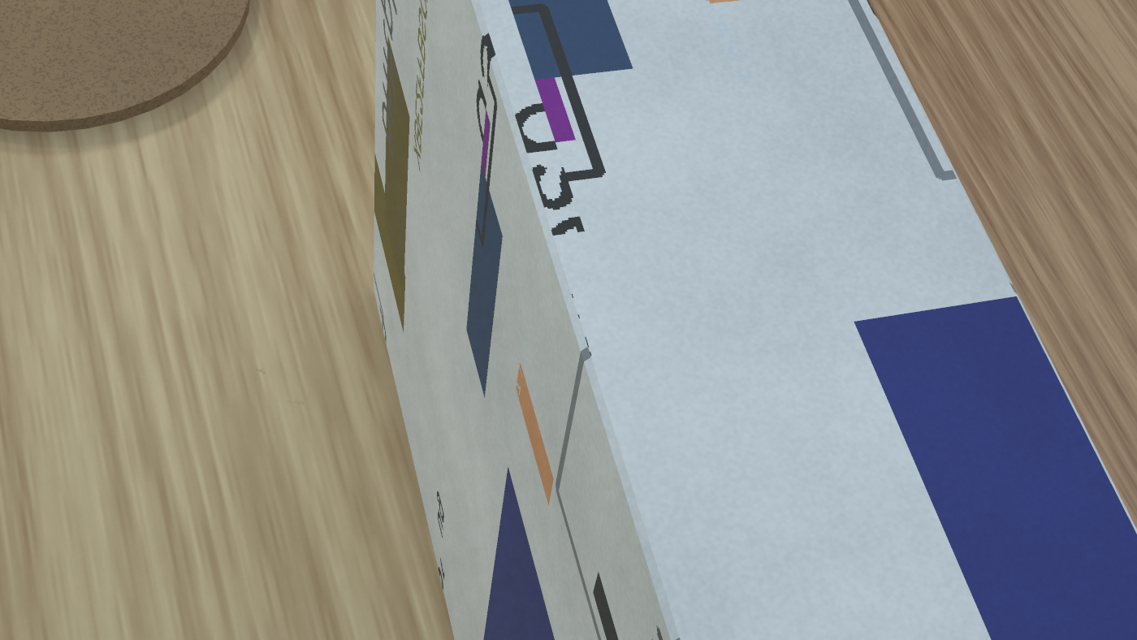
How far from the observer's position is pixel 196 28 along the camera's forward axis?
1.427 feet

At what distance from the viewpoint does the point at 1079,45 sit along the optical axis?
5.027 feet

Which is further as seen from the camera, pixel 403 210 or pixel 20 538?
pixel 20 538

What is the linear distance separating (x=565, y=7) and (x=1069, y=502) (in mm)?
96

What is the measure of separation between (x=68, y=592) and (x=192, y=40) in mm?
161

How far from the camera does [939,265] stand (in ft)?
0.677

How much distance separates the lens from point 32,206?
0.399m

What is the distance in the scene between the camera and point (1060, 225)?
54.91 inches

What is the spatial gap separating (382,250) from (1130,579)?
216mm

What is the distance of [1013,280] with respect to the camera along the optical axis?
1353mm

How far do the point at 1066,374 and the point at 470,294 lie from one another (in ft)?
3.673

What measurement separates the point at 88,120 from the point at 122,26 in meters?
0.033

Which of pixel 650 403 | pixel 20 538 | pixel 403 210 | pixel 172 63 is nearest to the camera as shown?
pixel 650 403

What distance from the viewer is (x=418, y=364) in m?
0.335

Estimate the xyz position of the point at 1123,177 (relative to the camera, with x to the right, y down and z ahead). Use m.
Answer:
(0.492, -0.126, 1.436)

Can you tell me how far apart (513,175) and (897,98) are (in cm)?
5.4

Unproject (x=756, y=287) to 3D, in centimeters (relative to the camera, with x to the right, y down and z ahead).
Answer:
(2.3, -0.4, 20.1)

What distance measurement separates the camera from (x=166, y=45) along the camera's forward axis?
0.430 metres

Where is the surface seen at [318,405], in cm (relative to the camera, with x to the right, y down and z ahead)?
(-5.8, 2.0, 37.4)

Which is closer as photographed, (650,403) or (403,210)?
(650,403)

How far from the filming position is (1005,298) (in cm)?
20.4

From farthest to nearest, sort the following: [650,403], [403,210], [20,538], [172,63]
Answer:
[172,63]
[20,538]
[403,210]
[650,403]

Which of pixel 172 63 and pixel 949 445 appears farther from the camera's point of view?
pixel 172 63
